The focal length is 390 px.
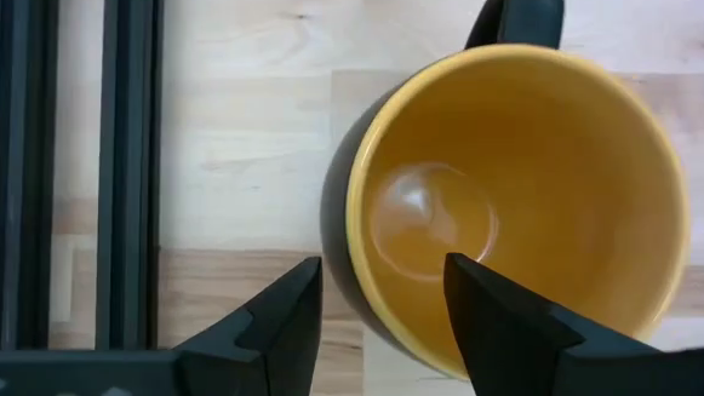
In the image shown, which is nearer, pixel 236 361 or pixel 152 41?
pixel 236 361

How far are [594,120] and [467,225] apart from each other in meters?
0.071

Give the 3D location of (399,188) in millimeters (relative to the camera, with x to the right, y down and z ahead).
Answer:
(21, -4, 177)

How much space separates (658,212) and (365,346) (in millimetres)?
147

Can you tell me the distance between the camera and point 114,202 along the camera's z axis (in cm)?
19.2

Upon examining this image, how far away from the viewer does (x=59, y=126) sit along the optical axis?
206 millimetres

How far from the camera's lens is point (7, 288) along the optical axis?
18.1cm

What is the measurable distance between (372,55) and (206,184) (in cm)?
11.7

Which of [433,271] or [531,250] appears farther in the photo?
[433,271]

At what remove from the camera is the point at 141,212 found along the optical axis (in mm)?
191

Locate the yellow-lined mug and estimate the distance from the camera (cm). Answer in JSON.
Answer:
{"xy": [525, 213], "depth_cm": 15.3}

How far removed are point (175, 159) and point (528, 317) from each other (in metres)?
0.193

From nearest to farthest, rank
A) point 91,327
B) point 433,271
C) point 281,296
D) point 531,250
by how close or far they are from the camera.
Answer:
point 281,296 → point 531,250 → point 433,271 → point 91,327

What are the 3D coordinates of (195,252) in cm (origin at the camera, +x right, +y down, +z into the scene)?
(-8.3, 2.9, 20.5)

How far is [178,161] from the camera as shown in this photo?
0.209 m

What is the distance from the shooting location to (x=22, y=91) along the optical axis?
0.189 m

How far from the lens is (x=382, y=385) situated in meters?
0.206

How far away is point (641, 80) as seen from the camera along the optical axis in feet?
0.752
